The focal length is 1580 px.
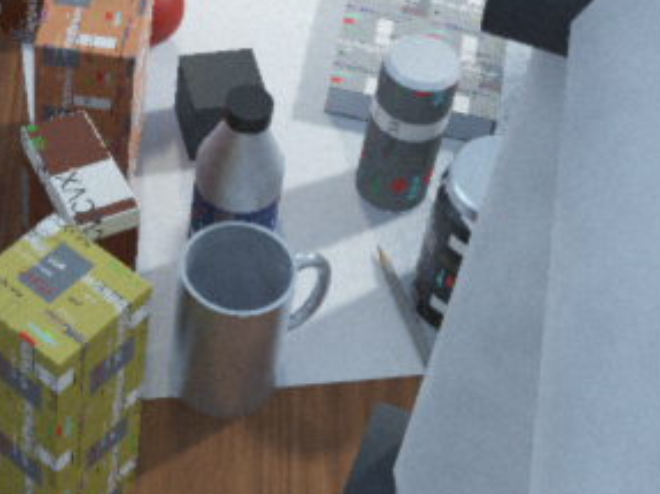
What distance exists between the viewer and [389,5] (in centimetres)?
124.3

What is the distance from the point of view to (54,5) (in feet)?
3.254

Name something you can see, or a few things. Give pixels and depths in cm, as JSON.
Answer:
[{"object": "box", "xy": [54, 382], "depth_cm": 79.4}]

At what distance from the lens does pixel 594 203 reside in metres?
0.449

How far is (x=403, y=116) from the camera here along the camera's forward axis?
1.065 m

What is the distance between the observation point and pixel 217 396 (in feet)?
3.279

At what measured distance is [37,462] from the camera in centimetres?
86.8

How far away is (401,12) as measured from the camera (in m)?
1.240

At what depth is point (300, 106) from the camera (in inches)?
47.27
